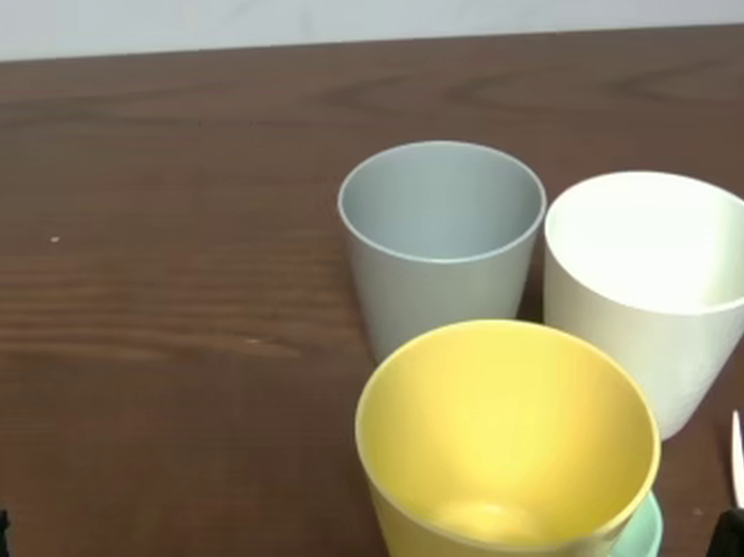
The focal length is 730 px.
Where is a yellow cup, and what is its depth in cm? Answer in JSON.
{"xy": [508, 437], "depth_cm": 23.8}
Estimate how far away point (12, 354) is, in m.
0.337
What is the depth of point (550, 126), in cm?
46.3
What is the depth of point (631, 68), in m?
0.518
